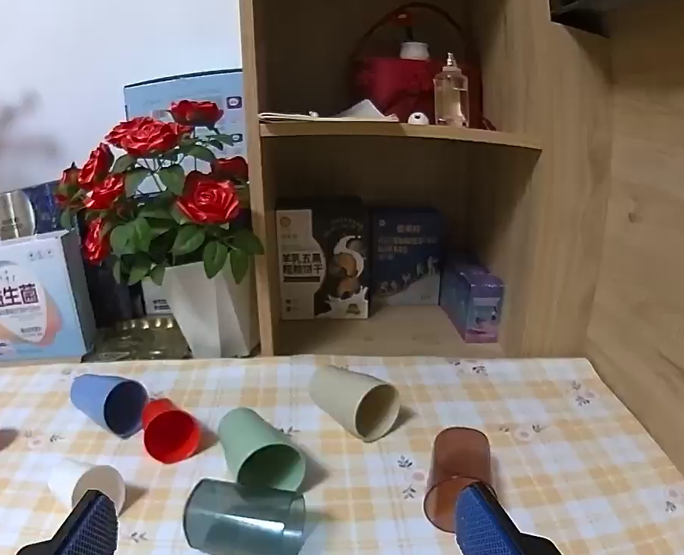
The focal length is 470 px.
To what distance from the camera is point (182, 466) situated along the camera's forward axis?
1.536 feet

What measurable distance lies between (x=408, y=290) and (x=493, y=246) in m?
0.216

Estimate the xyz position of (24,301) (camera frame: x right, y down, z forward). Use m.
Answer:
(-0.585, 0.020, 0.739)

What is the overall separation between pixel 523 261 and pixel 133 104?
783 millimetres

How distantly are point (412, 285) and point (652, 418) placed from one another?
1.856 ft

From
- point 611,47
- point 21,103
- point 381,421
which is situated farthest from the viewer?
point 21,103

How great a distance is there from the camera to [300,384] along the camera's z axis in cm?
65.0

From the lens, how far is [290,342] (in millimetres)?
835

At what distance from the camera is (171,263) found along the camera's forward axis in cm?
65.5

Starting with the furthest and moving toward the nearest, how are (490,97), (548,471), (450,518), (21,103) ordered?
(21,103), (490,97), (548,471), (450,518)

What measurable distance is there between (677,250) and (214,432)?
2.112 ft

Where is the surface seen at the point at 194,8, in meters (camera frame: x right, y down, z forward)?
(-0.287, -0.601, 0.867)

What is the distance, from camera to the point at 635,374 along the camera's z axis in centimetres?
59.1

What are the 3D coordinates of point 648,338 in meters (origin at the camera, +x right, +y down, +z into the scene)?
(0.439, 0.061, 0.566)

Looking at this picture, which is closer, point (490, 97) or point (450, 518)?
point (450, 518)

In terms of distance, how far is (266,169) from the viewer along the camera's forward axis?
0.685 metres

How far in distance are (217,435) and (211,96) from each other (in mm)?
652

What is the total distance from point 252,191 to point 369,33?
17.50 inches

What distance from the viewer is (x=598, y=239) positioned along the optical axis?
690mm

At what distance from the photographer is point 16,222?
0.799m

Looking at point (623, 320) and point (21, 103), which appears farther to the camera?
point (21, 103)

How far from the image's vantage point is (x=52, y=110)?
90.3 centimetres

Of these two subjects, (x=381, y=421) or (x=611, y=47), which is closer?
(x=381, y=421)
